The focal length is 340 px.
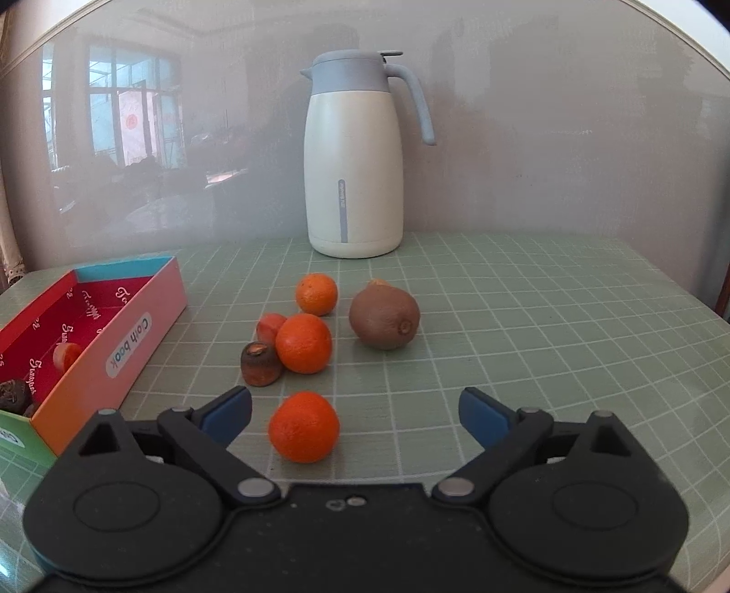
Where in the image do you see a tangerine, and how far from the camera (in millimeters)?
[304, 427], 158 millimeters

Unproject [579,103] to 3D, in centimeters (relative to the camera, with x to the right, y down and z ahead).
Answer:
(37.6, -34.9, 40.4)

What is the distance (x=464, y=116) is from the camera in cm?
43.2

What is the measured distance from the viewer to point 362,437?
18.8cm

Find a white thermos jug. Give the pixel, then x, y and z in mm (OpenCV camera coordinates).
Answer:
(356, 151), at (-2, -177, 352)

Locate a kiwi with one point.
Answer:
(384, 319)

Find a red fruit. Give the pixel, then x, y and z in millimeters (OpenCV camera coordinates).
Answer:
(270,326), at (-64, 13, 244)

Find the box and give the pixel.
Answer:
(137, 338)

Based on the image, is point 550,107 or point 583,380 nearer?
point 583,380

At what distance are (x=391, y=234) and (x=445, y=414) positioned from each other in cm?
26.7

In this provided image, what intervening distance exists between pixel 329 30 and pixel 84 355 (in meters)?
0.497

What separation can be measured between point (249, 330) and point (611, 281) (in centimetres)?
43.3

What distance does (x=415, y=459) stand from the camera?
6.77 inches

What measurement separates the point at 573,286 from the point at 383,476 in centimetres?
32.0

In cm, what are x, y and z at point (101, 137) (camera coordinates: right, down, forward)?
(-45.8, -30.6, 41.7)

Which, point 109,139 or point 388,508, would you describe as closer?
point 388,508

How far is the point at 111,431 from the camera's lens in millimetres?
68

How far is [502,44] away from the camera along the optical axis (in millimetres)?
369

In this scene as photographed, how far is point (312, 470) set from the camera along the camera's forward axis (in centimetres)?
16.8

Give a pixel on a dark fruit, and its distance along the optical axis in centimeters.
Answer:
[260, 363], 21.9 centimeters

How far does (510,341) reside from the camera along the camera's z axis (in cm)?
26.0

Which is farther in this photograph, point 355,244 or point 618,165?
point 618,165

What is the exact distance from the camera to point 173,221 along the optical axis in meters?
0.501
